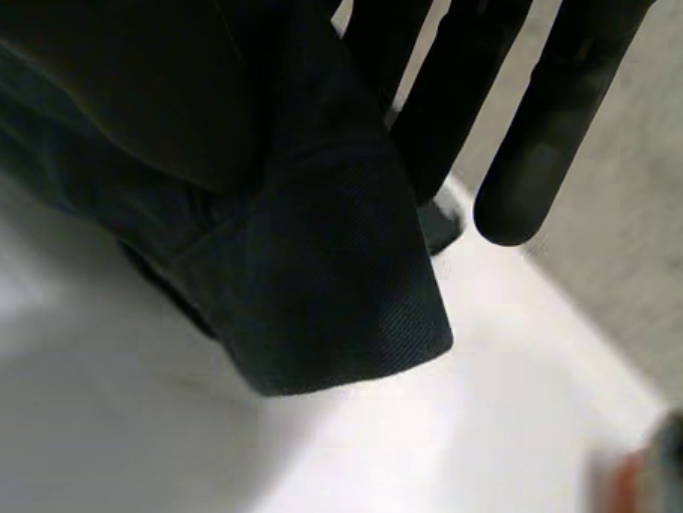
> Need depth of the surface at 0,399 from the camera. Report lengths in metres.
Looks like 0.166 metres.
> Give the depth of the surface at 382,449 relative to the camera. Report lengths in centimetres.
26.3 centimetres from the camera.
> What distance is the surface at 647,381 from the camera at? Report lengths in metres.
I'd say 0.645 metres.
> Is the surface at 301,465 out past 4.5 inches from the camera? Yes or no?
Yes
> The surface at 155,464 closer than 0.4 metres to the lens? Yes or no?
Yes
